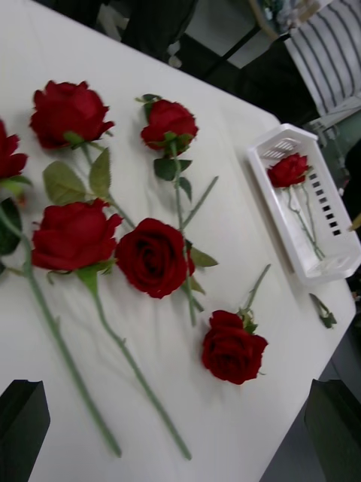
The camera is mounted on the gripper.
The real width of the red flowers @ (155,256) is roughly 0.082 m.
